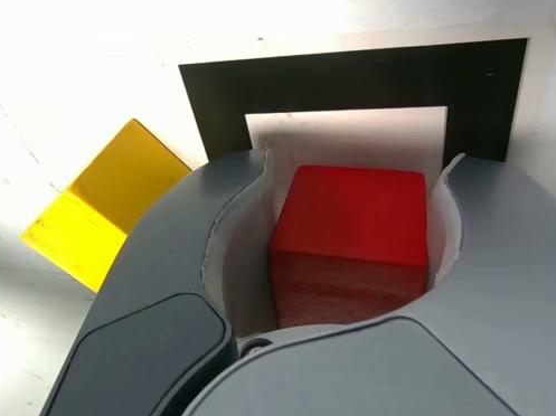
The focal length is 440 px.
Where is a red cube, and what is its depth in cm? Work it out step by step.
Pixel: (347, 249)
Endpoints: (270, 246), (425, 246)
Size in pixels = 425 - 270 = 155 px
Actual size: about 3.9 cm
Depth = focal length * actual size / size in pixels = 440 * 3.9 / 155 = 11.1 cm
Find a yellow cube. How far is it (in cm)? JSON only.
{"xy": [81, 232], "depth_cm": 13.6}
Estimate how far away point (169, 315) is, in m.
0.072
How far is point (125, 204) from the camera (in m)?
0.136
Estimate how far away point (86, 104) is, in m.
0.155
